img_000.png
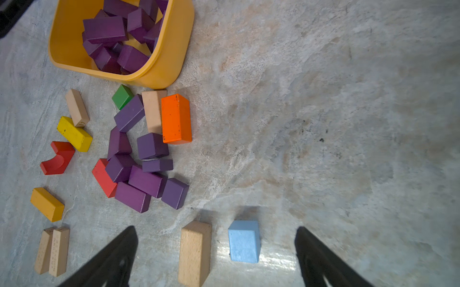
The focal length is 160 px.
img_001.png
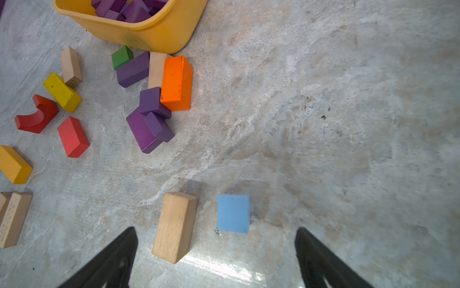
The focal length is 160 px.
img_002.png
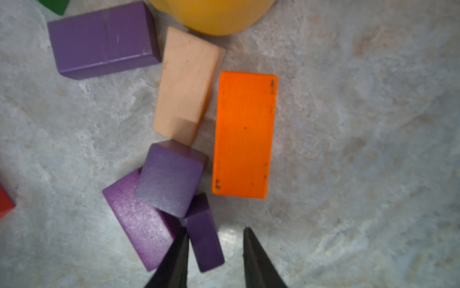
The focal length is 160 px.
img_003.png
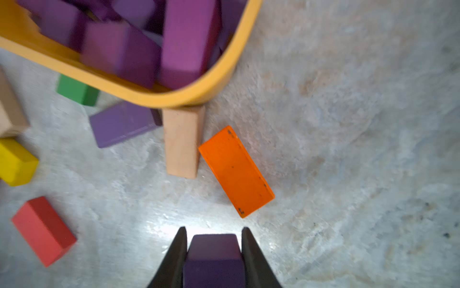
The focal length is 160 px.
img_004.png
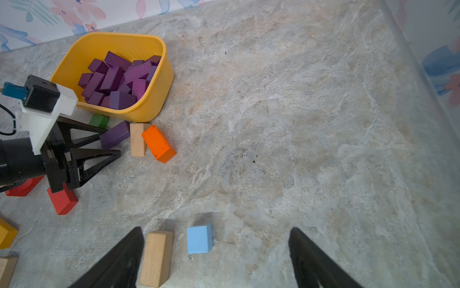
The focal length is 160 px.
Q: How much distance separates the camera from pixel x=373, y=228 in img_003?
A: 13.0cm
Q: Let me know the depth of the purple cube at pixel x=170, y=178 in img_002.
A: 9.1cm
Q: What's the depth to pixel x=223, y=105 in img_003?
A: 13.7cm
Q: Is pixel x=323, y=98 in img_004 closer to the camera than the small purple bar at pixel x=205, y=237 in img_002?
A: no
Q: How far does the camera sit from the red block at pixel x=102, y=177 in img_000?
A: 28.5cm
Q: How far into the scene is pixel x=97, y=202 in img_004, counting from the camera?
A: 31.8cm
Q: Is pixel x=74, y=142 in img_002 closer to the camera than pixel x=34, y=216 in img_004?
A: yes
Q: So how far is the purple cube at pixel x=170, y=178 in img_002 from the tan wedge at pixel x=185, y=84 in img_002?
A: 5.3cm
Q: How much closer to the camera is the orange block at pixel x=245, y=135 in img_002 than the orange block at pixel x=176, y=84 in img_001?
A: 13.4cm
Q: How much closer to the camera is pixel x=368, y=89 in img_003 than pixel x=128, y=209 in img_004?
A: 17.6cm
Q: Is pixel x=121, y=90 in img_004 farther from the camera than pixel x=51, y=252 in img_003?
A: yes
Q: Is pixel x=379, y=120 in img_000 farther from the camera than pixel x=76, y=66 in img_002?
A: yes
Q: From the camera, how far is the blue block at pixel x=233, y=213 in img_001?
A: 17.6cm
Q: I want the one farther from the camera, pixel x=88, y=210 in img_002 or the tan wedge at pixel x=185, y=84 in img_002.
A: pixel x=88, y=210 in img_002
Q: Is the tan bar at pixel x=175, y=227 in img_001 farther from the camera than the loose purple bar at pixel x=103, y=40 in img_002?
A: yes
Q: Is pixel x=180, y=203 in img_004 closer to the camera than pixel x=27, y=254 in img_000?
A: yes
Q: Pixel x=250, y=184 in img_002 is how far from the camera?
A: 9.3cm
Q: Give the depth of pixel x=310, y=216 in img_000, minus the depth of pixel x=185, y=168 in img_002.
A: 9.9cm
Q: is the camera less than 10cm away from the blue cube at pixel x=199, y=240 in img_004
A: no
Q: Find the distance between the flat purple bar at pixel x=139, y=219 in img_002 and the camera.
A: 10.4cm
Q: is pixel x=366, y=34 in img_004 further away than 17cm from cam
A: yes
